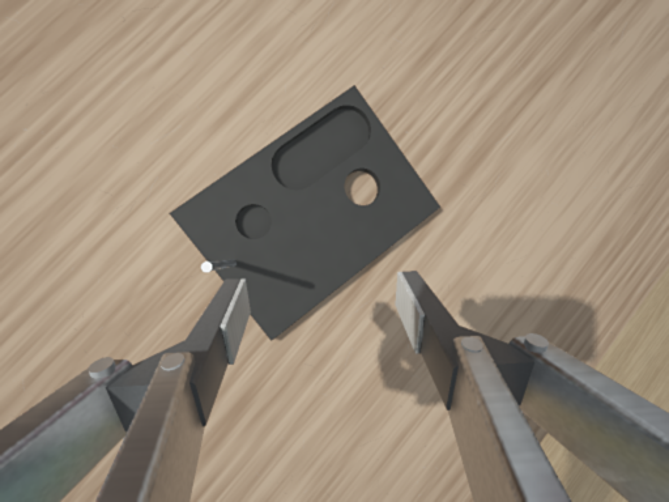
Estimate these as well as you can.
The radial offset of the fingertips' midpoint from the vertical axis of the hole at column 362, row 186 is 0.072 meters.
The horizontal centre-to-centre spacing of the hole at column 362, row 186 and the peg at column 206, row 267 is 0.101 meters.
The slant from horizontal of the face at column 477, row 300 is 0 deg.
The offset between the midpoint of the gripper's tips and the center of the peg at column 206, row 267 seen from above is 0.048 meters.
